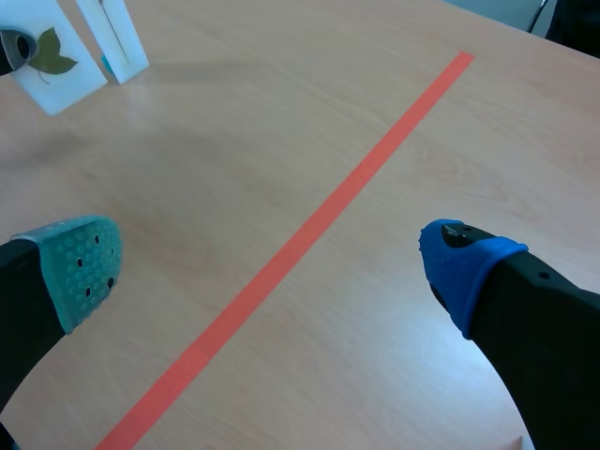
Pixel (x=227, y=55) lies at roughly 0.471 meters from the camera.
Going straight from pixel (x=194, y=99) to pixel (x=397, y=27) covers 0.295 meters.
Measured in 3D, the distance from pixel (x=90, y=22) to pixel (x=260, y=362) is 0.376 meters.
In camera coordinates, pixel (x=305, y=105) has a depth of 0.425 meters.
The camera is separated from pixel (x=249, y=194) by 0.363 meters.
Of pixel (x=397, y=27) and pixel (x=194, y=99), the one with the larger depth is pixel (x=397, y=27).
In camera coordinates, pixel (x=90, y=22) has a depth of 0.373 meters.
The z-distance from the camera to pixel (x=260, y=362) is 0.284 meters.
